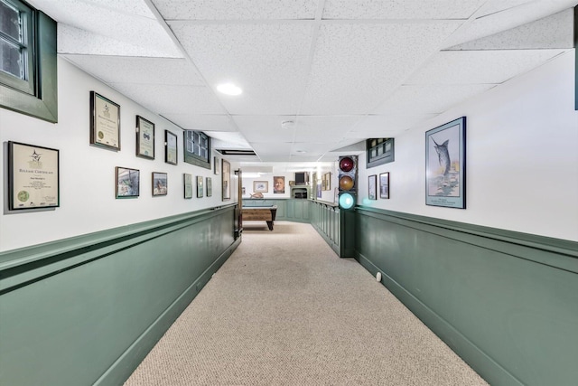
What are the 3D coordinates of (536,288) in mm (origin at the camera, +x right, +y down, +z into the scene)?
(1570, 609, 1479)

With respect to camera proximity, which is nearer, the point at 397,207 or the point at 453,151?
the point at 453,151

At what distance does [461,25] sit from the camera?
117 cm

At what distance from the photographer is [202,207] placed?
3.79 m

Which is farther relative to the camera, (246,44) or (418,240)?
(418,240)

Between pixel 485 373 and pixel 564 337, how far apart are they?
69 cm

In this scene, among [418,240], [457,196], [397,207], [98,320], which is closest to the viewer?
[98,320]

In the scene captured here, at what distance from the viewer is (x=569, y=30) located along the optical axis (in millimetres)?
1282

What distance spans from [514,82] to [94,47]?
275 centimetres

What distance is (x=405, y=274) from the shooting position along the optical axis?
9.60 feet

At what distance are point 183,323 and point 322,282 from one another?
1.98 metres

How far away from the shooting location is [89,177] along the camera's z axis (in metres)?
1.60

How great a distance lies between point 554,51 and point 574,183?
770mm

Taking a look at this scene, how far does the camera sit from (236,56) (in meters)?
1.39

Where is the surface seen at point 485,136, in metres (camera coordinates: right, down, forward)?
(1.61, -0.47, 1.91)

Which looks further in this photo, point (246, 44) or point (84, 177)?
point (84, 177)

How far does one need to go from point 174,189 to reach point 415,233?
295cm

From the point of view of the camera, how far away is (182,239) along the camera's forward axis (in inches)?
110

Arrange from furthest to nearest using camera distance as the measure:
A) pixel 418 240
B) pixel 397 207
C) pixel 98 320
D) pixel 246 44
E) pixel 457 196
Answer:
1. pixel 397 207
2. pixel 418 240
3. pixel 457 196
4. pixel 98 320
5. pixel 246 44

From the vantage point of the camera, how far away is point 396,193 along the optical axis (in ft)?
11.2

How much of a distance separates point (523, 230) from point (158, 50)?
104 inches

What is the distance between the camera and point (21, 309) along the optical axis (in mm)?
1105

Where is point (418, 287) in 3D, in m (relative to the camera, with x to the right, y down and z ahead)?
(1.48, 1.08, 2.65)
